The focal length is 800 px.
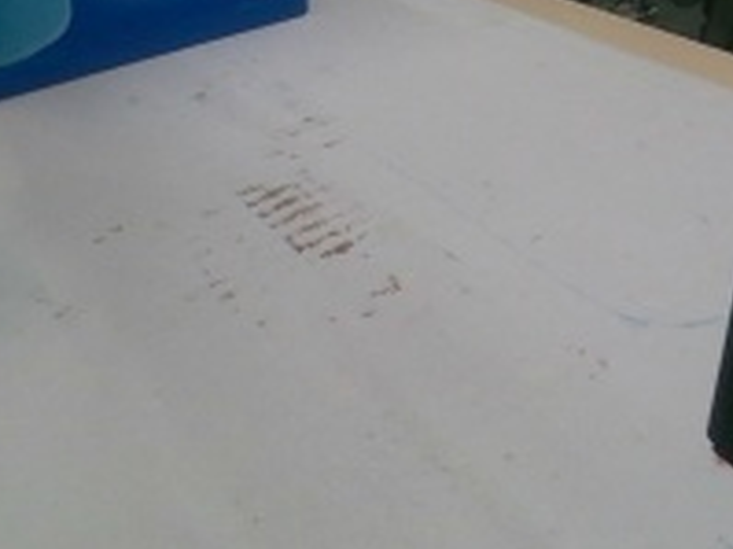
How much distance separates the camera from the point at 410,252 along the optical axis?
361mm

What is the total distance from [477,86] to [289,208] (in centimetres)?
16.0

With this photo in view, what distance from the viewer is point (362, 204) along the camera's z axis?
1.286ft

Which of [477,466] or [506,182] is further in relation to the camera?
[506,182]

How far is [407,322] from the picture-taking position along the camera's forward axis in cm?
32.5

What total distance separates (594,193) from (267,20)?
29.9 centimetres

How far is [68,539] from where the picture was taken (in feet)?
0.805

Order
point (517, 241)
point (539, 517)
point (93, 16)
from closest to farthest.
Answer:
point (539, 517) → point (517, 241) → point (93, 16)

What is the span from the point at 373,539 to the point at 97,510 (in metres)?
0.089

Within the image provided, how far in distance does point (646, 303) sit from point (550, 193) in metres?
0.084

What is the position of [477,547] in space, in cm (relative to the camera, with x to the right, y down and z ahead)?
(3.1, 8.0, 24.6)

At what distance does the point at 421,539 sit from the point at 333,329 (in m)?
0.098

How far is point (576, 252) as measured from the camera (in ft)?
1.174

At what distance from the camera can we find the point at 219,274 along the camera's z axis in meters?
0.352

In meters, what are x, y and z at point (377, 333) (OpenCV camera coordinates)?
(0.003, 0.023, 0.320)

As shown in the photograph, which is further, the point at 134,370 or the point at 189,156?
the point at 189,156

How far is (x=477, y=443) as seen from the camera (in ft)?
0.907

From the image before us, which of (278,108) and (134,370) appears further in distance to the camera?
(278,108)

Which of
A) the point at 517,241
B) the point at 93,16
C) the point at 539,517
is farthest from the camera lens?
the point at 93,16

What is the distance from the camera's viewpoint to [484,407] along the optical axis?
0.952 feet

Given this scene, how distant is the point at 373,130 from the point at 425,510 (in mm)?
245

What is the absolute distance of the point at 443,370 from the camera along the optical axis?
0.997 feet

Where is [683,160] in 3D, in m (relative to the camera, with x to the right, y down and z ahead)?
(0.152, -0.056, 0.414)
